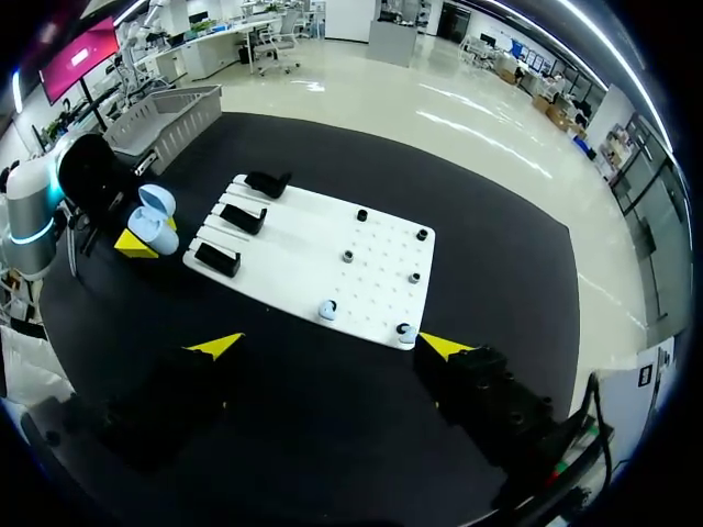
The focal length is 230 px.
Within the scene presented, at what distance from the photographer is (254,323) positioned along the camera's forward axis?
231 mm

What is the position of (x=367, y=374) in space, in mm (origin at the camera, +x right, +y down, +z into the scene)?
(30, 122, 216)

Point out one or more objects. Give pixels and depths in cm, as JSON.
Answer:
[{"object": "case", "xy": [154, 226], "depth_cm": 13.3}]

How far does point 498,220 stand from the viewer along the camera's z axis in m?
0.320

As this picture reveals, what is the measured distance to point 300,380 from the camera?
0.209 metres

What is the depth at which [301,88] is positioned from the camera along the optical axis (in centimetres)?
199.1

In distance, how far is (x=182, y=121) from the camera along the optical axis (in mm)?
315

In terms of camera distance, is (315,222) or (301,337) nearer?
(301,337)

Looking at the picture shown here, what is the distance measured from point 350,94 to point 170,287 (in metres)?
2.429

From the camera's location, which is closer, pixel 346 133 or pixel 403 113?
pixel 346 133

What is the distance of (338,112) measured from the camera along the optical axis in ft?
5.790

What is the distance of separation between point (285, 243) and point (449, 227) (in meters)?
0.225

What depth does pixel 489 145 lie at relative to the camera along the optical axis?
1767mm

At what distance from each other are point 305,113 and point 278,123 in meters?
1.672

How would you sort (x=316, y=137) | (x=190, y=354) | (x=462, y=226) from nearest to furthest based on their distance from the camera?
(x=190, y=354), (x=462, y=226), (x=316, y=137)

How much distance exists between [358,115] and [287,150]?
1777 millimetres

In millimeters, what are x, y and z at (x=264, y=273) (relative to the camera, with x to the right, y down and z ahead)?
(-84, 20, 252)

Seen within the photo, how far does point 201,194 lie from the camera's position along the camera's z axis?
0.305m
